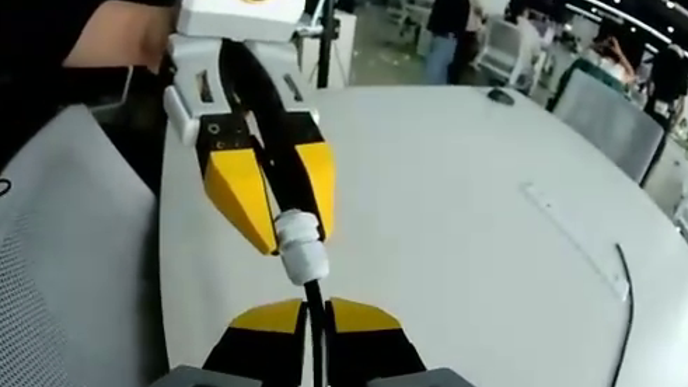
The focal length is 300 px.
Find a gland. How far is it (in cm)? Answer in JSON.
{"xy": [300, 243], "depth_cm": 12.0}
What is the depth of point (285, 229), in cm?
12.4
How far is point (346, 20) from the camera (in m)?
1.848
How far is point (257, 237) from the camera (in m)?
0.120
